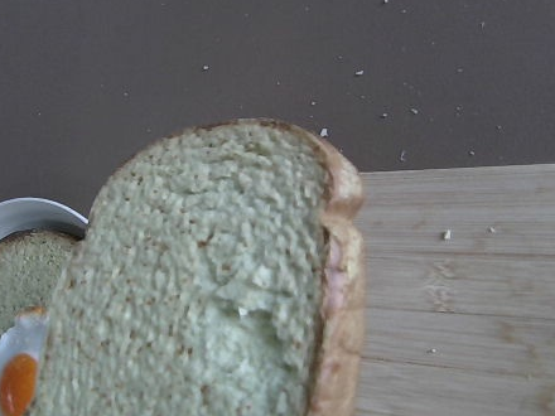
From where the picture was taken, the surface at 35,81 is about 41.0 cm away.
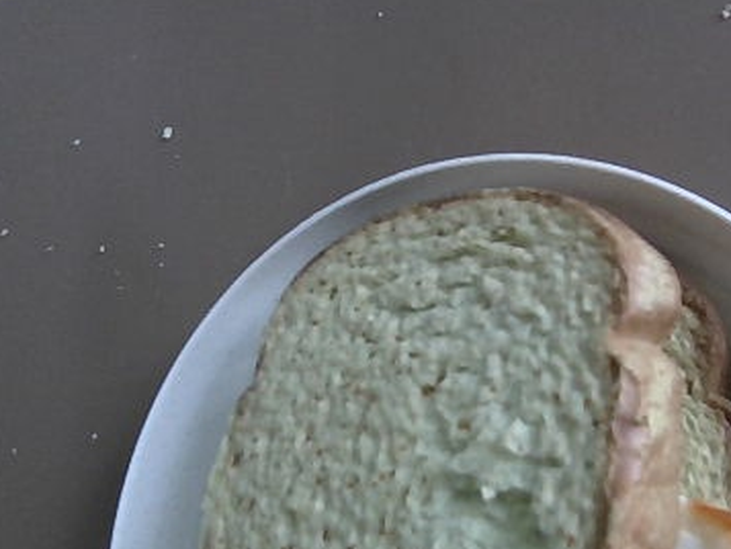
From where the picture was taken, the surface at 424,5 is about 27.8 cm away.
